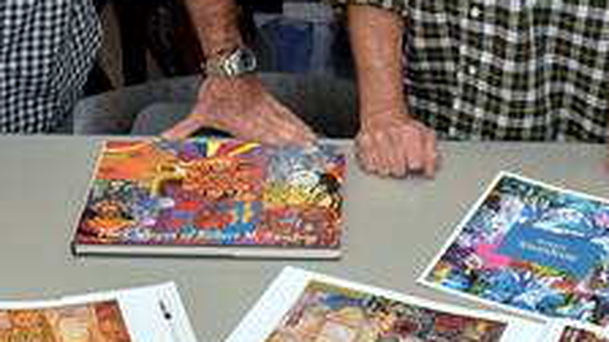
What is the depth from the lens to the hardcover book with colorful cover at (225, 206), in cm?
150.1
